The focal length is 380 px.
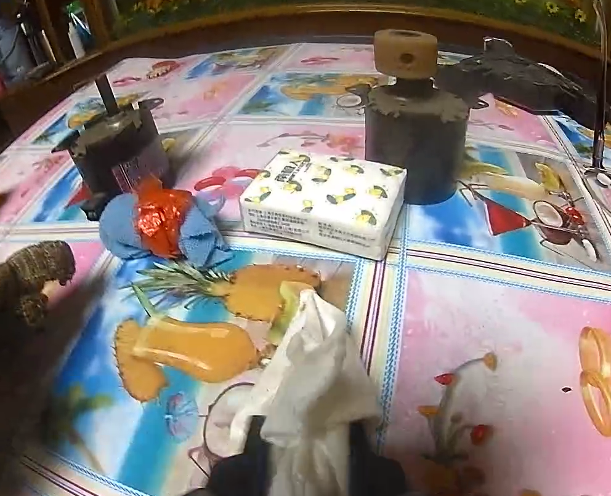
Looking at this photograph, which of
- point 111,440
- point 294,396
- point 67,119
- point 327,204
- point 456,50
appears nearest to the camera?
point 294,396

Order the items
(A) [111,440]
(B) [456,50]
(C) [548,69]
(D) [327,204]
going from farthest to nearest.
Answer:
(B) [456,50], (C) [548,69], (D) [327,204], (A) [111,440]

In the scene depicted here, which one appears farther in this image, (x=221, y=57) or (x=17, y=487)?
(x=221, y=57)

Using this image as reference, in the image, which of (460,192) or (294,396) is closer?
(294,396)

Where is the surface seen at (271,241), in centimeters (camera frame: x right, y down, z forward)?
(-1.7, -0.4, 19.7)

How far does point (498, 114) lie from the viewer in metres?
0.31

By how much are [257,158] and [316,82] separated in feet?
0.56

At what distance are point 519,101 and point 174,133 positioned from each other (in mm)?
332

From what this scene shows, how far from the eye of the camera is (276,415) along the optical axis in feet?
0.33

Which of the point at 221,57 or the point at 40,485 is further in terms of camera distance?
the point at 221,57

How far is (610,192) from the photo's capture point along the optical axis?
0.713 feet

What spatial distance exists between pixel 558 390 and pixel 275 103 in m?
0.32

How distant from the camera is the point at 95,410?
13.4cm

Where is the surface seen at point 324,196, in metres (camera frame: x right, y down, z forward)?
(0.009, -0.025, 0.179)

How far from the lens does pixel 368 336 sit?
15.0cm

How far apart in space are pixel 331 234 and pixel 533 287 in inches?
4.07

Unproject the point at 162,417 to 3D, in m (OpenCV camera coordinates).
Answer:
(-0.057, 0.065, 0.131)

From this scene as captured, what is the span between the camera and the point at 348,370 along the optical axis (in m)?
0.12

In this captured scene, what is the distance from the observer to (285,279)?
0.583ft

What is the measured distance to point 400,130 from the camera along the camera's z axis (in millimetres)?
188

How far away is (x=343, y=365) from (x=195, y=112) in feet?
1.05

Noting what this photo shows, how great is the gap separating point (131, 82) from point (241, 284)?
493mm

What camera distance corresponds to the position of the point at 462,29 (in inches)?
37.61
